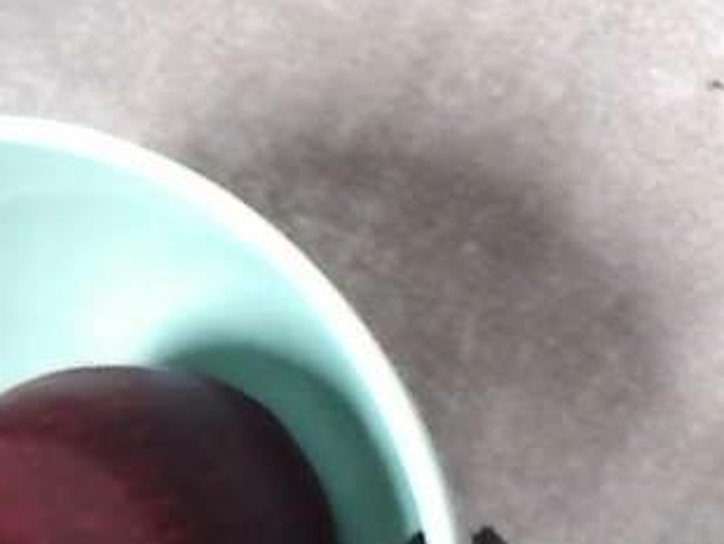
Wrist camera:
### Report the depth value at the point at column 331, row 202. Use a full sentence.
In camera coordinates, the point at column 331, row 202 has a depth of 176 mm.

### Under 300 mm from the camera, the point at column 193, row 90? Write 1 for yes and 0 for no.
1

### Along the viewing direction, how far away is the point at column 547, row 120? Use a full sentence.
The camera is separated from the point at column 547, row 120 by 165 mm.

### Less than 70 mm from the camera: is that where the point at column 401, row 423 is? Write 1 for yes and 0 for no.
0

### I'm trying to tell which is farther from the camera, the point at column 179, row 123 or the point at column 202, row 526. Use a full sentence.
Checking the point at column 179, row 123 against the point at column 202, row 526, the farther from the camera turns out to be the point at column 179, row 123.

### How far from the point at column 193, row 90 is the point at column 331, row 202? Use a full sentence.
As the crow flies, the point at column 331, row 202 to the point at column 193, row 90 is 33 mm.

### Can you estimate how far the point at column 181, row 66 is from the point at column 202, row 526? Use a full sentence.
From the point at column 202, row 526 to the point at column 181, row 66 it is 94 mm.

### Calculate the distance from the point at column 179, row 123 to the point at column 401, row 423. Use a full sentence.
The actual distance between the point at column 179, row 123 and the point at column 401, row 423 is close to 99 mm.

